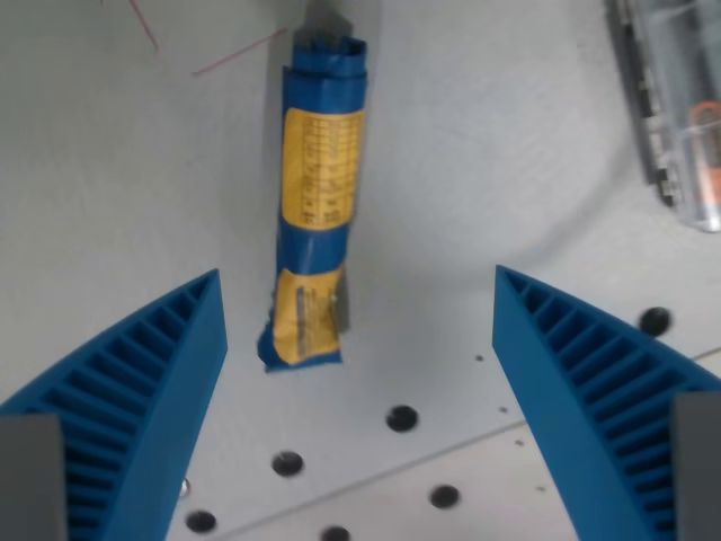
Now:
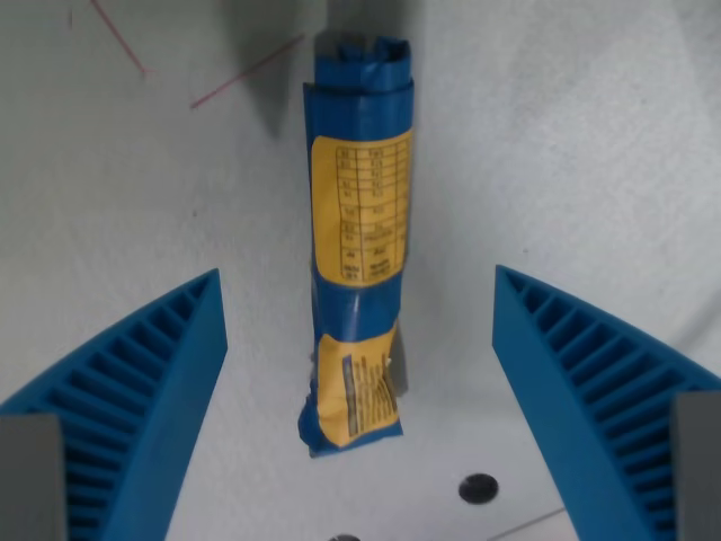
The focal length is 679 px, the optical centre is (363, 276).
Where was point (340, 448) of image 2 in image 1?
[290, 365]
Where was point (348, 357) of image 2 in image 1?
[301, 288]
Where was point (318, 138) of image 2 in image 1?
[290, 109]
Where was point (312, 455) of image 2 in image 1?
[266, 371]
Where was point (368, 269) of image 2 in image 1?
[322, 216]
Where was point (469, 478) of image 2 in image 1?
[395, 410]
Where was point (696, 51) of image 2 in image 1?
[589, 70]
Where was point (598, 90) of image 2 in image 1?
[513, 94]
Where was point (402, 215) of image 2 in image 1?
[352, 176]
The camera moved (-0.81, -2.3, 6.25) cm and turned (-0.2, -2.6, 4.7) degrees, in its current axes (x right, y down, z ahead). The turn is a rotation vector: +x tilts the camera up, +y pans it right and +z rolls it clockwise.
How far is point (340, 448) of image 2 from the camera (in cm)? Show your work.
Match in image 1: (290, 365)
Lens distortion: small
Corrected for the turn = (290, 365) rotated by (0.2, 2.6, -4.7) degrees = (328, 367)
Disparity in y = 367 - 448 = -81 px
Pixels from centre = 367 - 276 = 91 px
Depth = (focal length · move down - pixels from centre · move ahead) / disparity = (679 · (-2.3) - 91 · 6.25) / (-81) = (-1561.7 - 568.75) / (-81) = -2130.45 / (-81) = 26.3 cm
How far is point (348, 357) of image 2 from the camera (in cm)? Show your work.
Match in image 1: (301, 288)
Lens distortion: small
Corrected for the turn = (301, 288) rotated by (0.2, 2.6, -4.7) degrees = (333, 289)
Disparity in y = 289 - 357 = -68 px
Pixels from centre = 289 - 276 = 13 px
Depth = (focal length · move down - pixels from centre · move ahead) / disparity = (679 · (-2.3) - 13 · 6.25) / (-68) = (-1561.7 - 81.25) / (-68) = -1642.95 / (-68) = 24.2 cm
